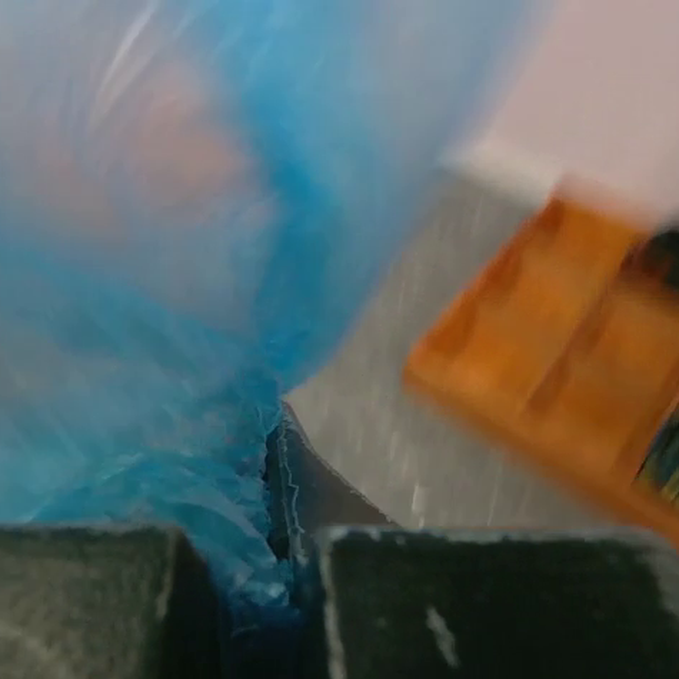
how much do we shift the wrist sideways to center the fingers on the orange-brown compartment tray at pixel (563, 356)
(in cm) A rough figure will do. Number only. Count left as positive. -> -23
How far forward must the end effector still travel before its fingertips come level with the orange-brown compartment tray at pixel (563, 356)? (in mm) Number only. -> 216
